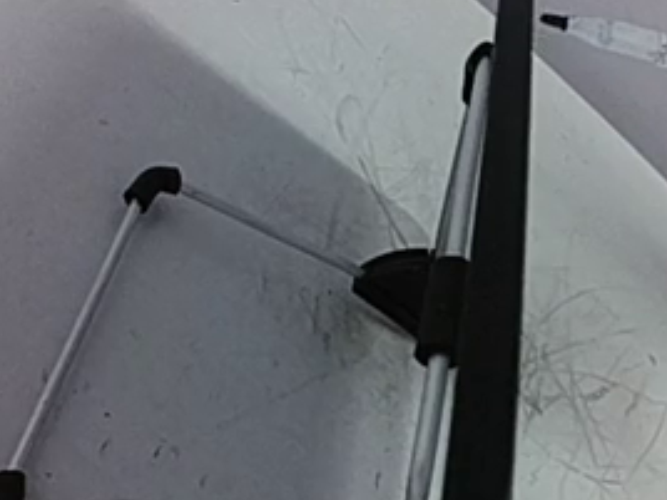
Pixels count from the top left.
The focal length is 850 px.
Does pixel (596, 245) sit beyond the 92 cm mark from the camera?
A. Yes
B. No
B. No
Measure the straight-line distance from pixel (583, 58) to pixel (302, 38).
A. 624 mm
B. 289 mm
B. 289 mm
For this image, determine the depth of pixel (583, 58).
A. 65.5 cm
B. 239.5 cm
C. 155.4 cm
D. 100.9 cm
A. 65.5 cm
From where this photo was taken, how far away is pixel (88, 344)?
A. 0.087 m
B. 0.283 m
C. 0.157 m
B. 0.283 m
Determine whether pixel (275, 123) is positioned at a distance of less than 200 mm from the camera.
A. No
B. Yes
A. No
